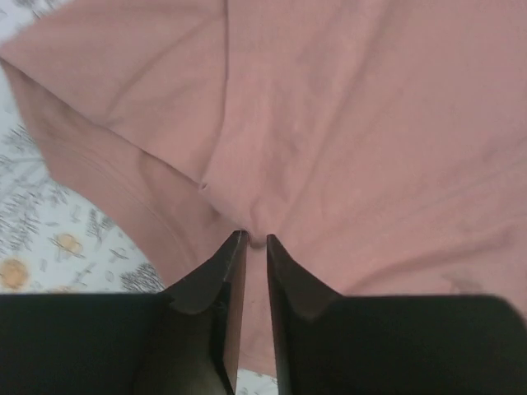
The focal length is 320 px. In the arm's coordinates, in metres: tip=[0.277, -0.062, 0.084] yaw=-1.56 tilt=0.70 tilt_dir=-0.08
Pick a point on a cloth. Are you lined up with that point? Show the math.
Cloth: pixel (352, 129)
Where the gripper would land if it went straight down: (248, 210)
Gap right in the image ≈ 0.069 m
Gap up in the image ≈ 0.052 m
Image right, in the arm's axes = (cos(yaw), sin(yaw)) = (cos(-1.56), sin(-1.56)) = (0.011, -1.000)
Image up, in the arm's axes = (-sin(yaw), cos(yaw)) = (1.000, 0.011)
Move = gap right * image right + gap up * image up = 0.069 * (0.011, -1.000) + 0.052 * (1.000, 0.011) = (0.053, -0.068) m
Goal = tip + move = (0.277, -0.062) + (0.053, -0.068) = (0.330, -0.130) m
Distance to move = sqrt(0.053^2 + (-0.068)^2) = 0.086 m
Lined up (within 0.02 m)? 0.086 >= 0.02, so no
